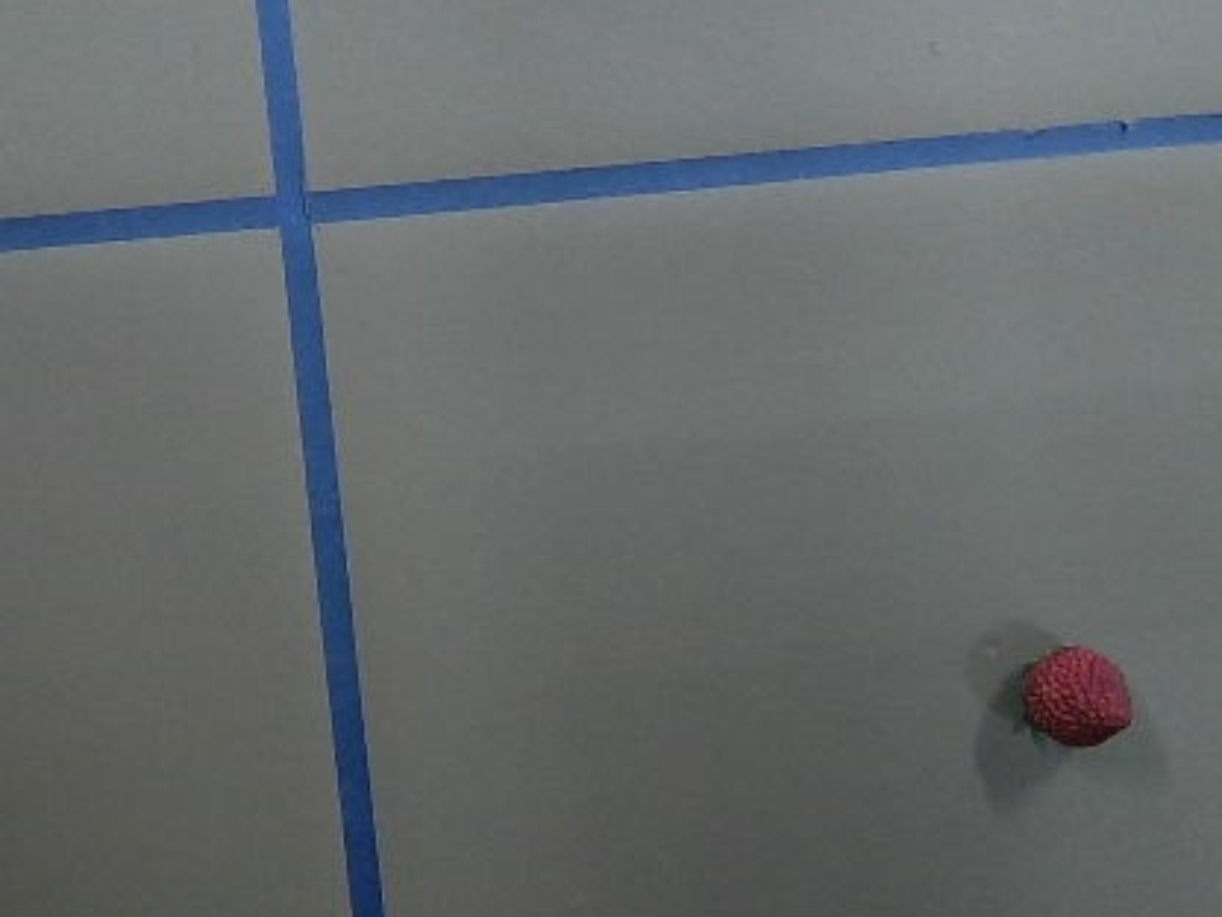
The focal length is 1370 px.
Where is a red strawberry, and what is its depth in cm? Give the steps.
Position in the image: (1076, 695)
Opposite edges: (1061, 651), (1092, 746)
Size in pixels = sqrt((1092 - 1061)^2 + (746 - 651)^2) = 100 px
Actual size ≈ 2.9 cm
Distance = focal length * actual size / size in pixels = 1370 * 2.9 / 100 = 39.7 cm
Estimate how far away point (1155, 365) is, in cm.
44.2
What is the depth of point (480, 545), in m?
0.426
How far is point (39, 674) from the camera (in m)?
0.418
